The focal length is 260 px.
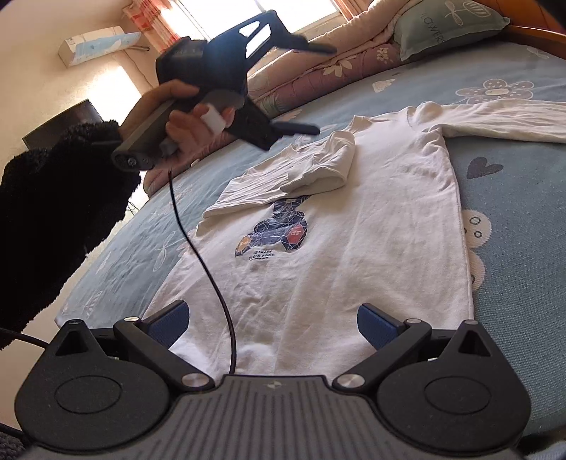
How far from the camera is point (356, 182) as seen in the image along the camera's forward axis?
302 millimetres

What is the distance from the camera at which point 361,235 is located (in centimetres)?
23.6

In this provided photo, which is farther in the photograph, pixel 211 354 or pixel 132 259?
pixel 132 259

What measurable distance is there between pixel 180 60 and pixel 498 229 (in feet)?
1.087

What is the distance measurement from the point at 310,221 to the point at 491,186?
7.95 inches

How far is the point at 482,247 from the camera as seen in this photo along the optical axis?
14.9cm

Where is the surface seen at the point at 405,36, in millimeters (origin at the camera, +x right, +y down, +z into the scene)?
(414, -654, 562)

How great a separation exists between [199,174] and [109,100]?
1.967 meters

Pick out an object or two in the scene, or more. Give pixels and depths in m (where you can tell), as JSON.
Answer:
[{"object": "blue flowered bed", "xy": [523, 198]}, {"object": "white long-sleeved shirt", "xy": [354, 240], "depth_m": 0.237}]

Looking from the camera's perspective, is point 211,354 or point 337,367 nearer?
point 337,367

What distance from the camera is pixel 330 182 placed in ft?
1.055

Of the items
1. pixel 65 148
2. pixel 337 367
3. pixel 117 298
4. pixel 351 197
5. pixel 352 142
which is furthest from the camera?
pixel 117 298

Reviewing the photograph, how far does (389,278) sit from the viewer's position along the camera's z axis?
18.4 centimetres

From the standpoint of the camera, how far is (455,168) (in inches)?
8.58

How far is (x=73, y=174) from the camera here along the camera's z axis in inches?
7.65

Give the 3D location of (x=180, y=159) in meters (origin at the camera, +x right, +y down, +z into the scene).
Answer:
(-0.085, -0.076, 0.219)

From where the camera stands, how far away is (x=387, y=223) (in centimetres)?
22.7

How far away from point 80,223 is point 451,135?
0.427 meters
